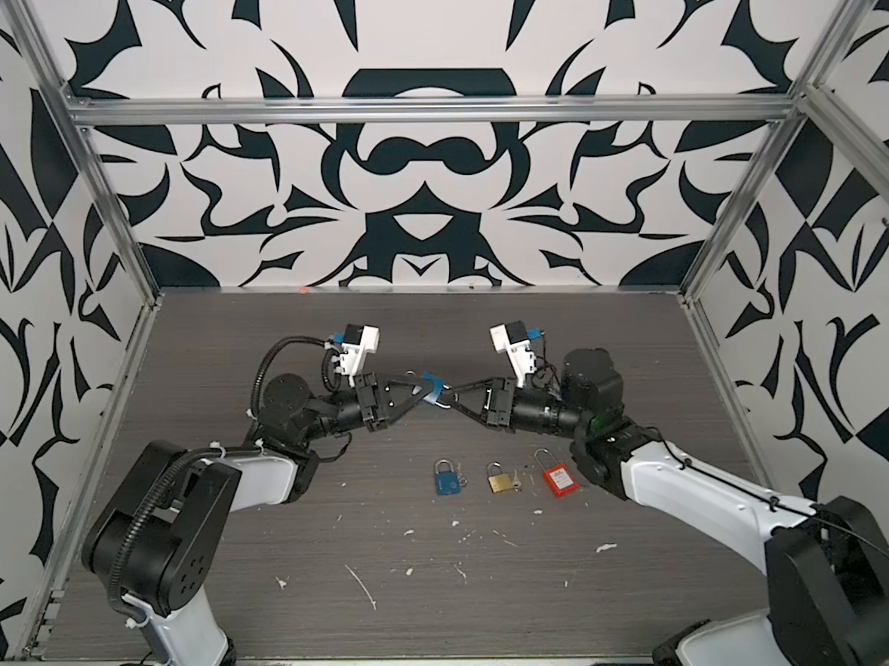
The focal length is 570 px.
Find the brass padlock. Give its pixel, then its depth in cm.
(499, 480), 96.5 cm
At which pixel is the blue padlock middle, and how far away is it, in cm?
(448, 482), 95.0 cm
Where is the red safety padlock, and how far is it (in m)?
(559, 486), 0.936 m
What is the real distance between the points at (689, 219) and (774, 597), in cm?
87.3
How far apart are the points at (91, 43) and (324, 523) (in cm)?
83.4
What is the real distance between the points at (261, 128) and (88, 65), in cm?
27.7
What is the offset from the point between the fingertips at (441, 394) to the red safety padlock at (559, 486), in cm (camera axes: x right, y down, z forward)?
20.5, 16.1, 15.4
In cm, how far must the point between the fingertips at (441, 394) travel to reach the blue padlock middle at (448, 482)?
23.3
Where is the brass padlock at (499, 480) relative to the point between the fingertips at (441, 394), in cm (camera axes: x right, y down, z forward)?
11.1, 15.9, 18.3
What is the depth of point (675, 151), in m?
1.037
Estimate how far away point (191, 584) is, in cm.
50.2
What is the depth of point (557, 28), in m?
0.877
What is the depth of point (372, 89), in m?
0.950
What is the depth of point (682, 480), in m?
0.568
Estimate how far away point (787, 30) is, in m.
0.879
